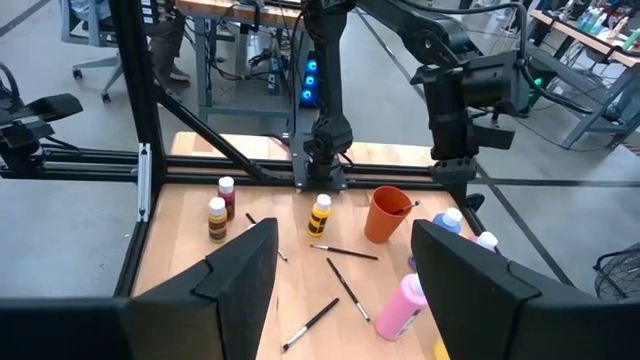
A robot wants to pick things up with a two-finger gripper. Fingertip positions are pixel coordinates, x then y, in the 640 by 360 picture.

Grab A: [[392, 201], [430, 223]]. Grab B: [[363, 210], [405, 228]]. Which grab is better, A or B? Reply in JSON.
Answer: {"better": "B", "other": "finger_hits_object"}

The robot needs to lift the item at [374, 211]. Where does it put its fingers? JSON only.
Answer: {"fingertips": [[368, 199], [408, 219]]}

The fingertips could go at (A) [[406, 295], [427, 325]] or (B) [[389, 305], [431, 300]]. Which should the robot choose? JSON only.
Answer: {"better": "B", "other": "finger_hits_object"}

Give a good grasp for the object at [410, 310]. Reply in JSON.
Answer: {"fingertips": [[388, 275], [429, 322]]}

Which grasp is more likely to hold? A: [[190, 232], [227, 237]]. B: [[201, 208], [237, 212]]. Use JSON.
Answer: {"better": "B", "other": "misses"}

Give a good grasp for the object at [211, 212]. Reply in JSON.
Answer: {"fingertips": [[202, 215], [232, 213]]}

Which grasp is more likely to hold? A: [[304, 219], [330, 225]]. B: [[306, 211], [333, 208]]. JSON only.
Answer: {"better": "B", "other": "misses"}

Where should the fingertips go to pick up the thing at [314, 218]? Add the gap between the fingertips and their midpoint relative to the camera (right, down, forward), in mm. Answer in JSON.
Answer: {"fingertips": [[308, 207], [333, 214]], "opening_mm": 51, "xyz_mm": [4, 66, 645]}

